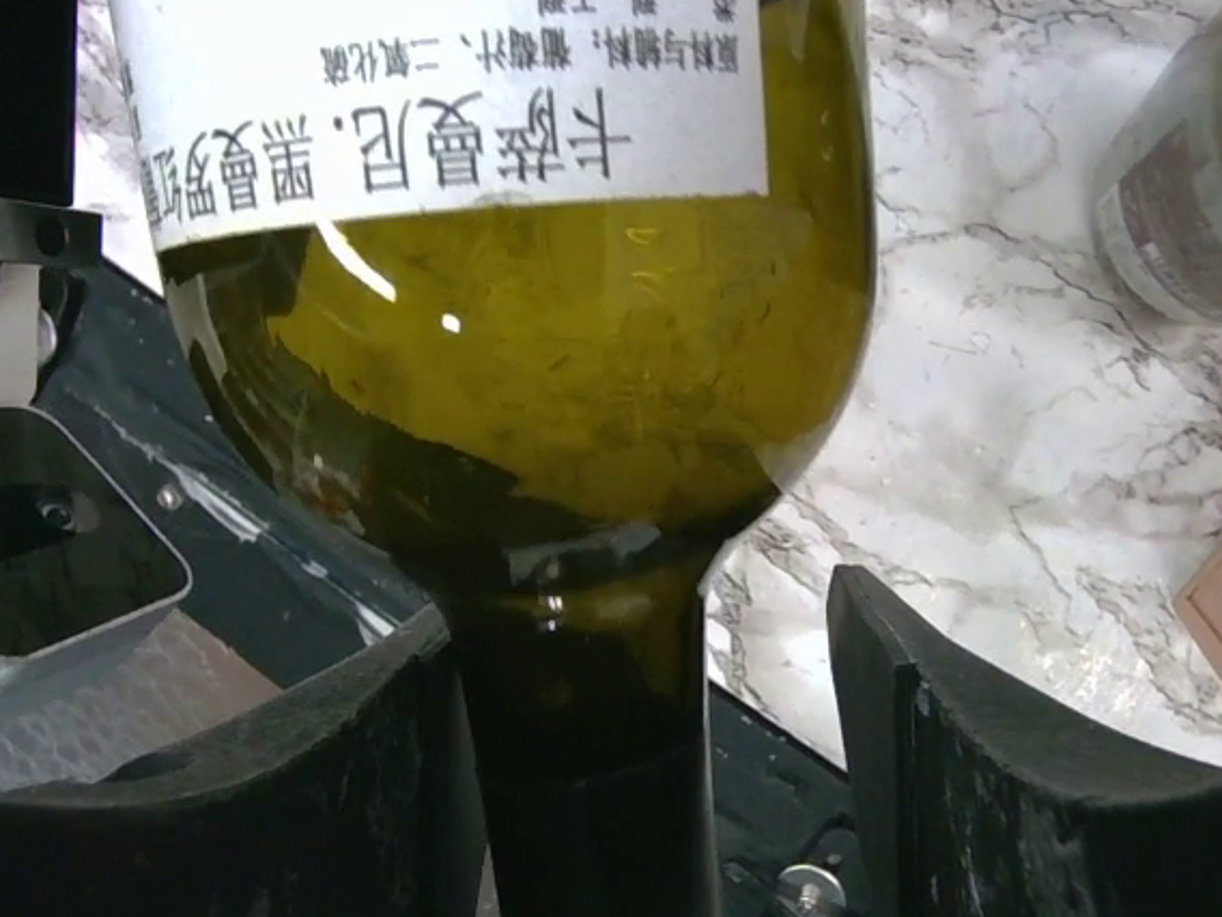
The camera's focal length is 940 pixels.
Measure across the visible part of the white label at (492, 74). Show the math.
Actual size ~ 5.2 cm
Opposite edges: (128, 96), (757, 58)
Size in the image = sqrt((757 - 128)**2 + (96 - 58)**2) = 630 px
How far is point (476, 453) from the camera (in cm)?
7.8
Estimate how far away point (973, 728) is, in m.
0.081
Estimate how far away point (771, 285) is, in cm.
7.9
